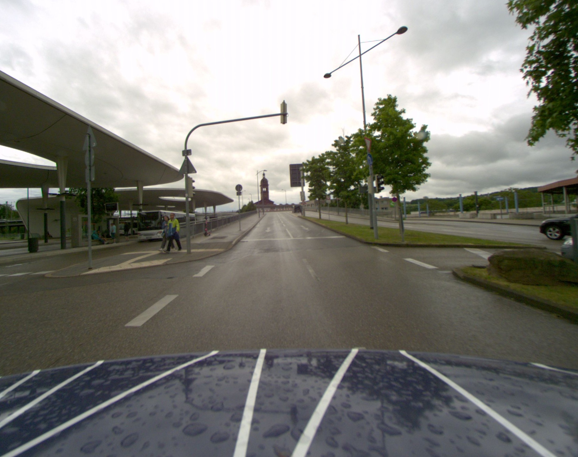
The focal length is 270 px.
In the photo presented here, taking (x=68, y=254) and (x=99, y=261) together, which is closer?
(x=99, y=261)

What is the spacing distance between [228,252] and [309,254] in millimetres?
3637

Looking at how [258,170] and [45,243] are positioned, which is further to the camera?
[258,170]

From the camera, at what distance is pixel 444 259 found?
9402 millimetres

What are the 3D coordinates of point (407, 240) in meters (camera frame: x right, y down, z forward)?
(5.65, 0.53, 13.83)

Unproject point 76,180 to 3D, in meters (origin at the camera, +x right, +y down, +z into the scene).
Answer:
(-22.63, -5.08, 26.57)

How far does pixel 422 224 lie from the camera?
95.5ft

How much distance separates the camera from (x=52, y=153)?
16617mm

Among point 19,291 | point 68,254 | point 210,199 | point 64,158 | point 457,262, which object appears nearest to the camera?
point 19,291

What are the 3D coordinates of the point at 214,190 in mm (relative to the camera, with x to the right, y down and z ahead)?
(-14204, -7196, 49636)

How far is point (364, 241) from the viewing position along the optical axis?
1324 centimetres

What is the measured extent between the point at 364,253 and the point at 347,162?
45.0ft

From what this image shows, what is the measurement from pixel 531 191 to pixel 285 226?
275ft

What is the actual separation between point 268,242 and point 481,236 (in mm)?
13305

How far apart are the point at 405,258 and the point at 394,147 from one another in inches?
289

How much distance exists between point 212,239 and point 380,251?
9512 millimetres

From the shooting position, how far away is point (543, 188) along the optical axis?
3149cm

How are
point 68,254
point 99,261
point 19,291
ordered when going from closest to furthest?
point 19,291 < point 99,261 < point 68,254

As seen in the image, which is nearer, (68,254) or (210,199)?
(68,254)

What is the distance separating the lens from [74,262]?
11.3 m

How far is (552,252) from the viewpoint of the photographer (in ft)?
37.4

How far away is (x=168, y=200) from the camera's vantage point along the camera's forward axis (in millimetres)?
58745

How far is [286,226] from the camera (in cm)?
2626
